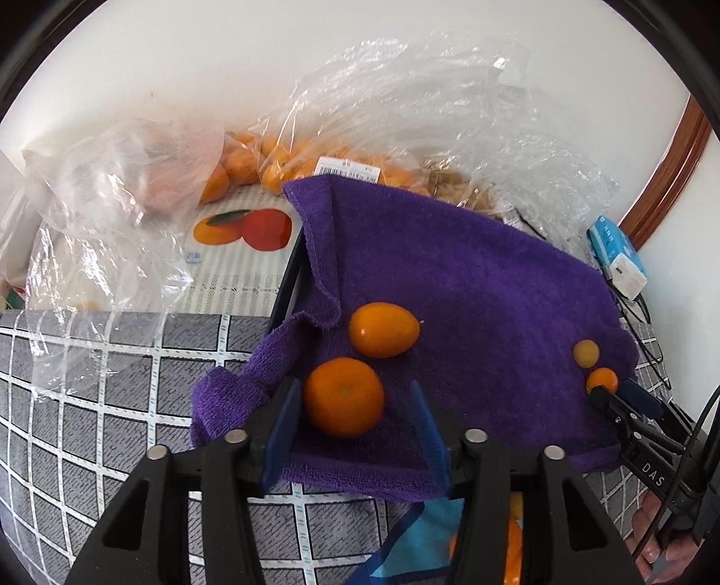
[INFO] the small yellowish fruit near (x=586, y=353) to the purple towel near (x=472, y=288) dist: 126 millimeters
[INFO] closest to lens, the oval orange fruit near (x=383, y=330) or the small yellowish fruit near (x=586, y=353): the oval orange fruit
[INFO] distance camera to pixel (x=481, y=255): 230 millimeters
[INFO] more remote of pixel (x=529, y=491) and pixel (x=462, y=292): pixel (x=462, y=292)
